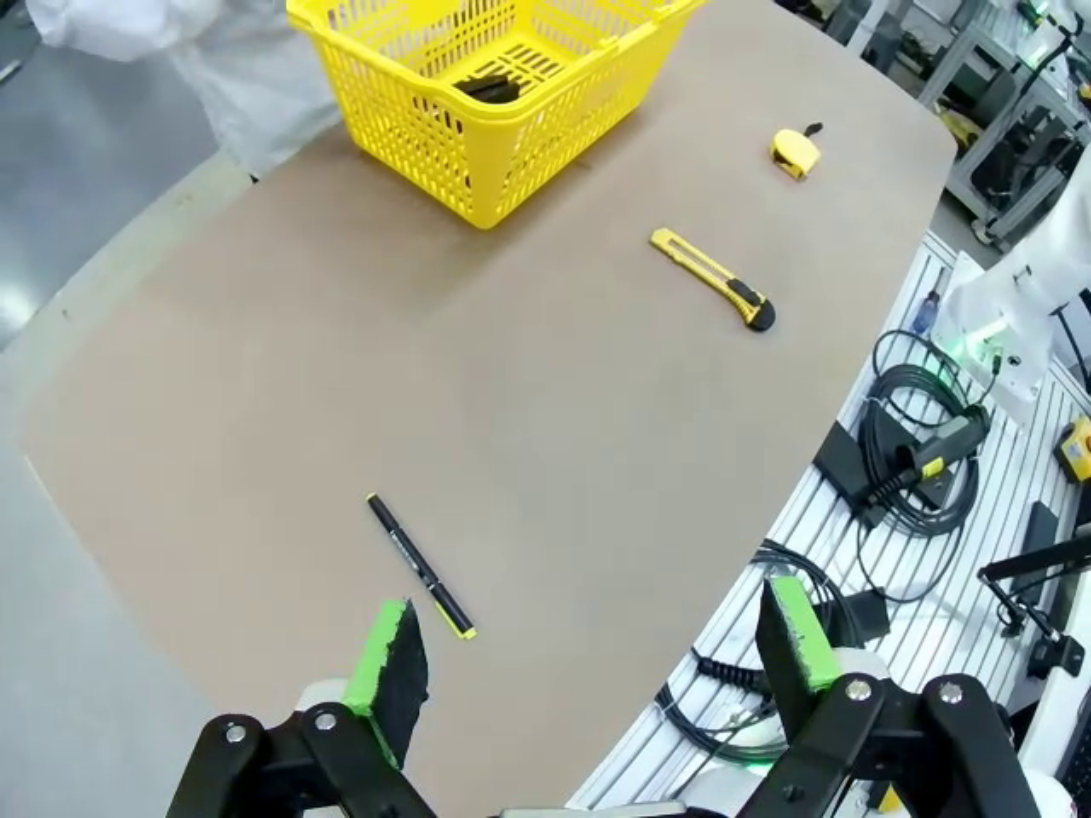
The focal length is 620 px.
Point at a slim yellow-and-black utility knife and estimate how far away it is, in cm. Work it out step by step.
Location: (756, 307)
Endpoints: (661, 228), (771, 325)
Apparent size = sqrt((771 - 661)**2 + (325 - 228)**2) = 147 px
Physical size ~ 14.4 cm
Distance from the camera = focal length * physical size / apparent size = 620 * 14.4 / 147 = 60.7 cm
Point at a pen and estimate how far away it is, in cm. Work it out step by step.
Location: (456, 617)
Endpoints: (367, 496), (471, 637)
Apparent size = sqrt((471 - 367)**2 + (637 - 496)**2) = 175 px
Physical size ~ 13.5 cm
Distance from the camera = focal length * physical size / apparent size = 620 * 13.5 / 175 = 47.8 cm
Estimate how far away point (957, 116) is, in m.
1.838
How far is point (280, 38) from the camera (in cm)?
55.6
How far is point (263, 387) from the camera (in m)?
0.489
